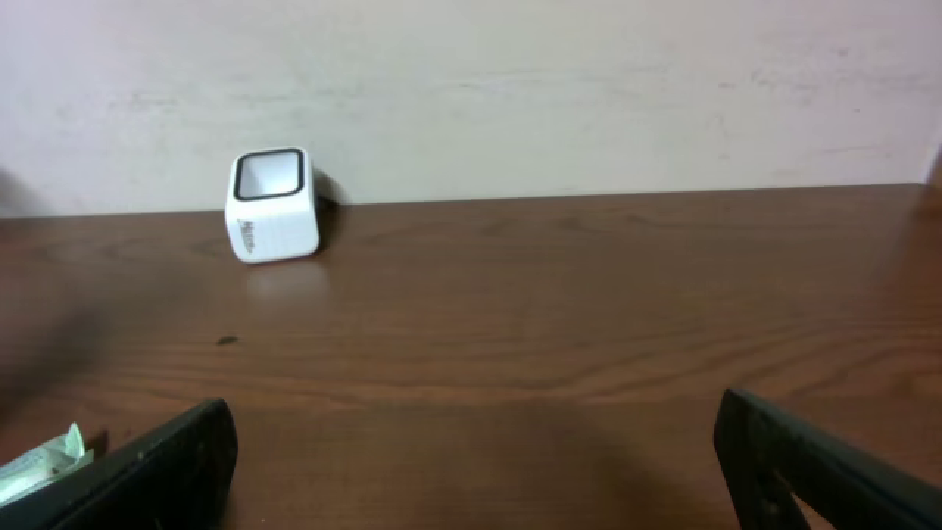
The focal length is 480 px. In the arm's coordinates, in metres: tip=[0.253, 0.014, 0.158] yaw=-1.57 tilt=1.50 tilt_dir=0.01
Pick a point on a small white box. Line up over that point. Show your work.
Small white box: pixel (274, 205)
Spot straight below the gripper: below the picture
Gap right in the picture ≈ -0.199 m
Gap up in the picture ≈ 0.368 m
Picture right, in the arm's axes = (cos(yaw), sin(yaw)) = (cos(-1.57), sin(-1.57)) = (0.001, -1.000)
Picture up, in the arm's axes = (-sin(yaw), cos(yaw)) = (1.000, 0.001)
Move = gap right · picture right + gap up · picture up = -0.199 · (0.001, -1.000) + 0.368 · (1.000, 0.001) = (0.368, 0.199) m
Goal = tip + move = (0.253, 0.014) + (0.368, 0.199) = (0.621, 0.213) m
Length of the move = √(0.368² + 0.199²) = 0.418 m
Lined up to begin with (within 0.02 m)? 0.418 ≥ 0.02, so no
